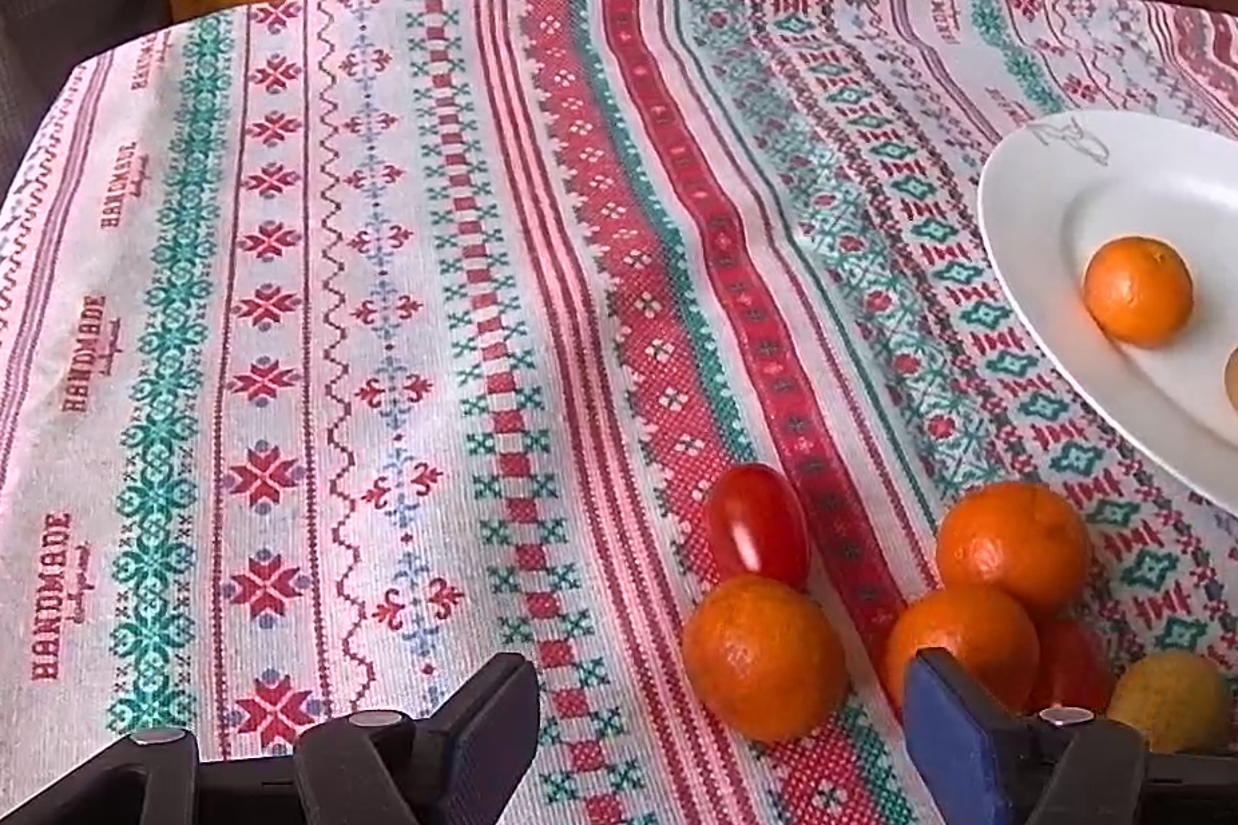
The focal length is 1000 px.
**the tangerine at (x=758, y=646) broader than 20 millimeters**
yes

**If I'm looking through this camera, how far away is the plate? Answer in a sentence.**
Relative to the camera, the plate sits at a depth of 316 millimeters.

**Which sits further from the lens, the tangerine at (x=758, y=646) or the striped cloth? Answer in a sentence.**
Measured from the camera, the farther of the striped cloth and the tangerine at (x=758, y=646) is the striped cloth.

